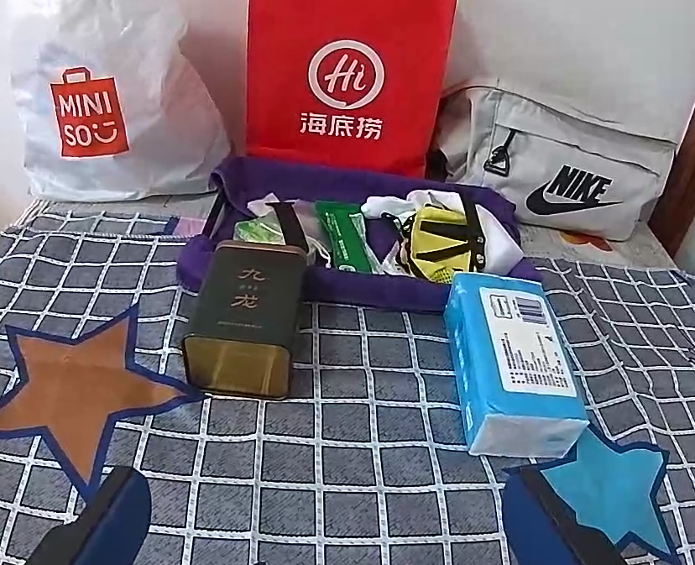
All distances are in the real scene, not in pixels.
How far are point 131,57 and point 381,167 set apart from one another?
32.5 centimetres

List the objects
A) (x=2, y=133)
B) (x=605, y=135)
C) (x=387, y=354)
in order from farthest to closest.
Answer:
(x=2, y=133) → (x=605, y=135) → (x=387, y=354)

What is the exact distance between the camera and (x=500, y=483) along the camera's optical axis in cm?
35.0

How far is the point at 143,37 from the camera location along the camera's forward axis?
44.4cm

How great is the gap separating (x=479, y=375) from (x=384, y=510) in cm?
11.9

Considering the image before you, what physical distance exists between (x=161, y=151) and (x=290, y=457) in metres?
0.364

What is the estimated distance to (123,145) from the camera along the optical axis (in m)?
0.506

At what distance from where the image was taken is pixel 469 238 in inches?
20.78

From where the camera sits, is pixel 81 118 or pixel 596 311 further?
pixel 596 311

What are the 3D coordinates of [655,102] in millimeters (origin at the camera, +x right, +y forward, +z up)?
(505, 707, 310)

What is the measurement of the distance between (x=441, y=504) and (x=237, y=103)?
1.889ft

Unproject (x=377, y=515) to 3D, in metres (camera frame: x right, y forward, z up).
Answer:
(0.021, 0.323, -0.156)

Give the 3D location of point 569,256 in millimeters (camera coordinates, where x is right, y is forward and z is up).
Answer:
(286, 624, 38)

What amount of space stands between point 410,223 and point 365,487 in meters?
0.296

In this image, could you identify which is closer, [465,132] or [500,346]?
[500,346]

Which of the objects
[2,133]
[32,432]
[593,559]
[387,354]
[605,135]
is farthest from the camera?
[2,133]

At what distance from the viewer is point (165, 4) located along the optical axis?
0.438 m

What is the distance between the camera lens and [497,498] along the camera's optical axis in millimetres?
338

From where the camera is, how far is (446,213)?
1.772 ft

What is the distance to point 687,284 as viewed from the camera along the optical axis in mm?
612

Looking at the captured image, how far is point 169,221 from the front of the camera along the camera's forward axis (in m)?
0.556

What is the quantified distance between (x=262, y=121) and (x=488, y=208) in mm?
292

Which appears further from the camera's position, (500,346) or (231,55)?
(231,55)
